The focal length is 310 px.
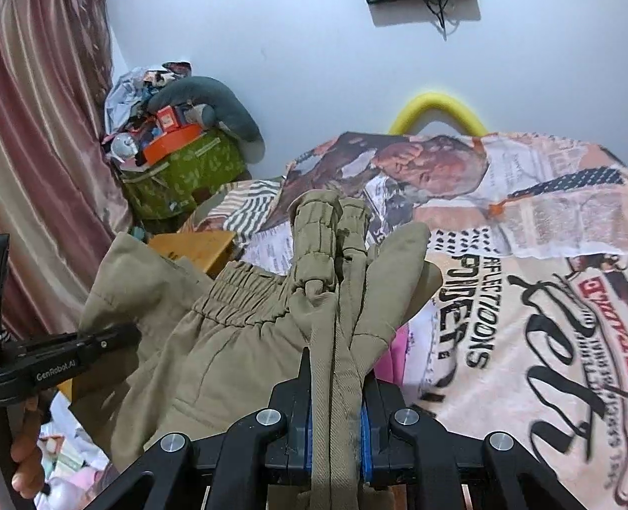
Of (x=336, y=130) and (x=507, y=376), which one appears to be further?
(x=336, y=130)

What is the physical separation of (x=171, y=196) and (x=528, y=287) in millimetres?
1474

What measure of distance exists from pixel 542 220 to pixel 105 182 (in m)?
1.88

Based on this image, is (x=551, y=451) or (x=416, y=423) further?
(x=551, y=451)

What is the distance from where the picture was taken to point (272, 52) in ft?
3.89

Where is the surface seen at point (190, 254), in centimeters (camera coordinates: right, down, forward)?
(-28.7, -0.5, 68.1)

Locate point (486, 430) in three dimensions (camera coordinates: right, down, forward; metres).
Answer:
(0.128, 0.128, 0.175)

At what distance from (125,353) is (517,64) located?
136.8 centimetres

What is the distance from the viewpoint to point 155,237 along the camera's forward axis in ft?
2.71

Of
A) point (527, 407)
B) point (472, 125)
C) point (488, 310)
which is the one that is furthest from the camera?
point (472, 125)

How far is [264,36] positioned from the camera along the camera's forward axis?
114.1 centimetres

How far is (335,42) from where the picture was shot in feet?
3.49

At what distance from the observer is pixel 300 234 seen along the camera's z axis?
15.2 centimetres

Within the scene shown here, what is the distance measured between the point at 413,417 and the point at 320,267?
0.248 ft

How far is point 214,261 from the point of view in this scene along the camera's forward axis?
24.89 inches

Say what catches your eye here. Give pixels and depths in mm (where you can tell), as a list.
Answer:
- printed blanket (565, 301): 231 mm
- white wall (540, 52)
- green bag (186, 171): 1286 mm

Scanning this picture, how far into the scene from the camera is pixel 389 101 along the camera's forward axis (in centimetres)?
115.8

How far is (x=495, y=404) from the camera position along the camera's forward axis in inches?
7.44
